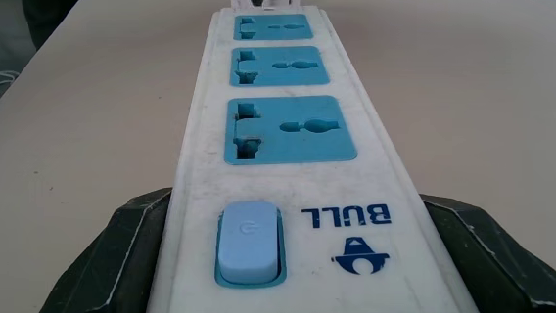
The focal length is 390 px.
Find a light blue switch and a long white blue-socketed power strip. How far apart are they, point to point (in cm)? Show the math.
Light blue switch: at (248, 255), depth ≈ 6.5 cm
Long white blue-socketed power strip: at (304, 257), depth ≈ 6.8 cm
Gap in the image plane ≈ 1.0 cm
Depth gap = 6.8 - 6.5 = 0.3 cm
Total distance = √(gap in the image plane² + depth gap²) = √(1.0² + 0.3²) = 1.0 cm
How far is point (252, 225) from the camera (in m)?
0.07
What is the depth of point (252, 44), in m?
0.15
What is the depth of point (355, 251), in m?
0.07
